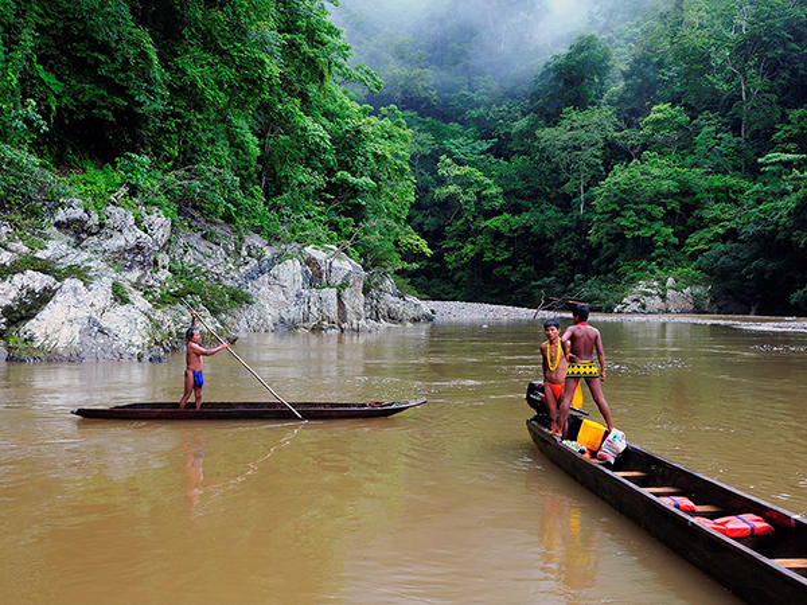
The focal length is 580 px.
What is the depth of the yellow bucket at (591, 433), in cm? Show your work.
Endpoints: (597, 422), (587, 449)
Actual size ≈ 28.1 cm
Apparent size = √((597 - 587)² + (449 - 422)²) = 29 px
Depth = focal length · actual size / apparent size = 580 · 28.1 / 29 = 562.0 cm
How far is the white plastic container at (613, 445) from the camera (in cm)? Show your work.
Endpoints: (622, 431), (603, 460)
Actual size ≈ 30.4 cm
Apparent size = √((622 - 603)² + (460 - 431)²) = 35 px
Depth = focal length · actual size / apparent size = 580 · 30.4 / 35 = 503.8 cm
